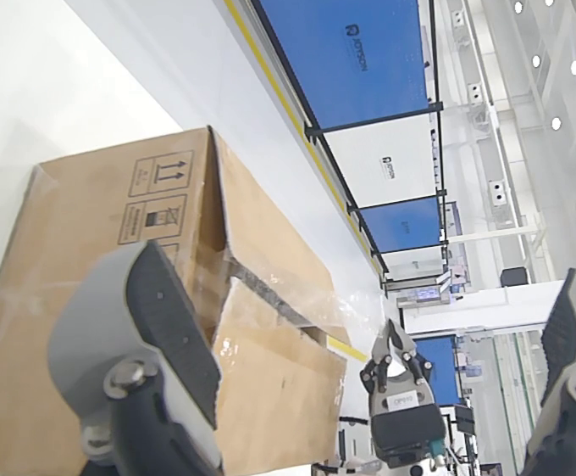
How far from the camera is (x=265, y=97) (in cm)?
269.9

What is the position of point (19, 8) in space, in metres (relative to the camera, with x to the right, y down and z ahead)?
(-0.228, -0.195, 0.386)

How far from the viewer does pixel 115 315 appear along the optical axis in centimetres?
9.2

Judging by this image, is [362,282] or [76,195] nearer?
[76,195]

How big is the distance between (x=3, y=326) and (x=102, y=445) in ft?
0.894

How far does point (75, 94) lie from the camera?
42.9cm

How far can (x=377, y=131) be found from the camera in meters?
3.365

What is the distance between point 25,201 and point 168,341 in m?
0.322

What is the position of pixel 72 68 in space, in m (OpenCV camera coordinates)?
(-0.206, -0.163, 0.432)

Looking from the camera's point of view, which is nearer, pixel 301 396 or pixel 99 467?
pixel 99 467

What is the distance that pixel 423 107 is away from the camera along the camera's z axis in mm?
3080

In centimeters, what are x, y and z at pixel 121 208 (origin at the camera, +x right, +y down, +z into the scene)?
(-11.8, -2.1, 31.8)

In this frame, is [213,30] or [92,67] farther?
[213,30]

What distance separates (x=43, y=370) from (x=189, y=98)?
178.1 cm

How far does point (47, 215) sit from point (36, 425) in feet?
0.511

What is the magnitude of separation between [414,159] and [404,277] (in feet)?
8.853

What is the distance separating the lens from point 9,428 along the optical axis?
0.270 metres

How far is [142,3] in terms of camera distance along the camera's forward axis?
166.7 cm

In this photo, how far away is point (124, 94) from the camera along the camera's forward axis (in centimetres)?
49.2

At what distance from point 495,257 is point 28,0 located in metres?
6.713

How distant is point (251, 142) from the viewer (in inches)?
95.65

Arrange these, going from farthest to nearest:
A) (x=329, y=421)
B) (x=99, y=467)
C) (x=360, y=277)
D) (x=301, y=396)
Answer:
(x=360, y=277) → (x=329, y=421) → (x=301, y=396) → (x=99, y=467)

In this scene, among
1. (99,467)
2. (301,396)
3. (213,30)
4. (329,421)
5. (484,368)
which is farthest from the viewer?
(484,368)
